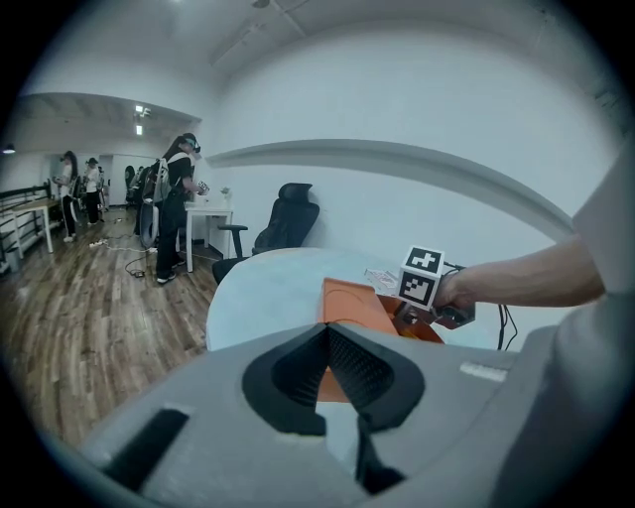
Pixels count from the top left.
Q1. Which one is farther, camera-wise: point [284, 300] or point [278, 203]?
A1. point [278, 203]

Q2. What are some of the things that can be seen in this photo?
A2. There is a table, an orange box, an office chair, a hand holding a device, a wooden floor and several people in the background.

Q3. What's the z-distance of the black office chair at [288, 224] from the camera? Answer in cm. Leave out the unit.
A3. 111.3

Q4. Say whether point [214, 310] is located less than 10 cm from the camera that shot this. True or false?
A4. false

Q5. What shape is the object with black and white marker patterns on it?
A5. It is shaped like a cube.

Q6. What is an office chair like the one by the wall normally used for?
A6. It is normally used for sitting on while working at a desk.

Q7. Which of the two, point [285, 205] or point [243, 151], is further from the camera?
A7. point [243, 151]

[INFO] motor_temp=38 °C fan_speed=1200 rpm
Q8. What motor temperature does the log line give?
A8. 38 °C

